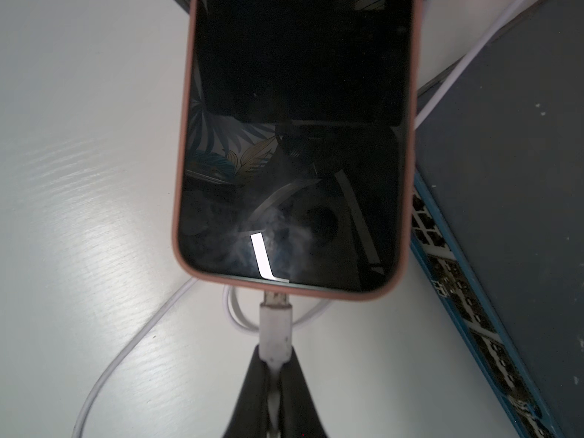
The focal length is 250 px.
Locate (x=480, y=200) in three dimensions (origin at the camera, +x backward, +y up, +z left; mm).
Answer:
(-166, 11, -117)

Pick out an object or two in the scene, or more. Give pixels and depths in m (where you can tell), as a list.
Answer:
- charging cable (275, 323)
- phone (292, 149): 0.078 m

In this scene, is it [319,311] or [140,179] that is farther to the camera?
[319,311]

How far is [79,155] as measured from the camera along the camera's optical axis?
144 millimetres

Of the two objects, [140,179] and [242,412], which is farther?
[140,179]

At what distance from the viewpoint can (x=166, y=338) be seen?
0.523 feet

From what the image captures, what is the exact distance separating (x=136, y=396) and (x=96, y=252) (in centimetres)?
9.1

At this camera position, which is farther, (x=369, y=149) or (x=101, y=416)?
(x=101, y=416)

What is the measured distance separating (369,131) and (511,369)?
0.219 metres

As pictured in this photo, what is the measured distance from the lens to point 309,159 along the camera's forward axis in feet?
0.254

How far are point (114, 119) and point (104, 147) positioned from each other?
18 millimetres

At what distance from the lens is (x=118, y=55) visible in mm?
148

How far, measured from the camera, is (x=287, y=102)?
0.078 metres

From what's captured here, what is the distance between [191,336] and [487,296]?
0.639ft

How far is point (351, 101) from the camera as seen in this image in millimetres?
76

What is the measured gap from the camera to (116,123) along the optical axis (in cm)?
14.9

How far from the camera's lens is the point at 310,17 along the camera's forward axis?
75mm

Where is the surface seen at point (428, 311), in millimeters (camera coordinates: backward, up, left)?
(-212, -70, -110)
